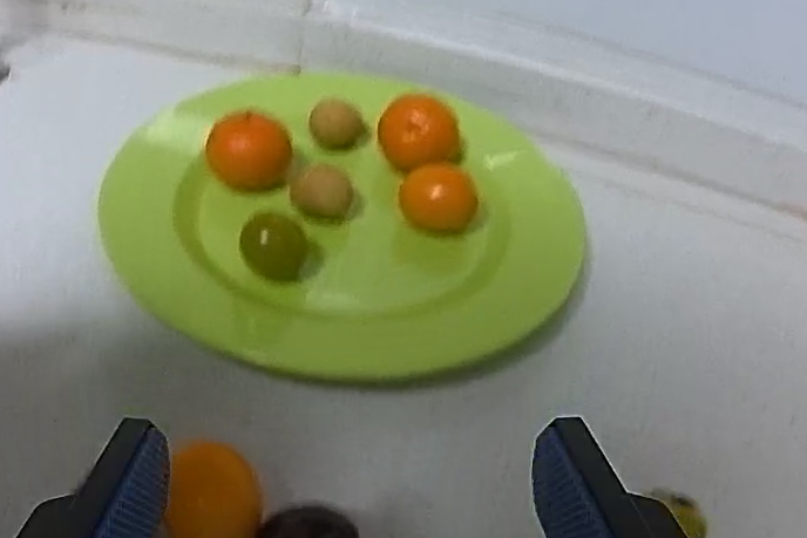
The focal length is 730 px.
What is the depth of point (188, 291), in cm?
27.8
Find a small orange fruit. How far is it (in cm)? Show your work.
Position in the image: (252, 151)
Endpoints: (205, 151), (292, 151)
Span in pixels = 292 − 205 = 87 px
Actual span ≈ 4.1 cm
Distance = focal length × actual span / span in pixels = 730 × 4.1 / 87 = 34.4 cm
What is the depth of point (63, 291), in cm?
29.1
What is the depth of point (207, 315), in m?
0.27
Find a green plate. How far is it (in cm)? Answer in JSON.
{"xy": [388, 305], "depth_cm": 29.3}
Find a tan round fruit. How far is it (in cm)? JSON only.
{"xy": [324, 193], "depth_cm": 32.1}
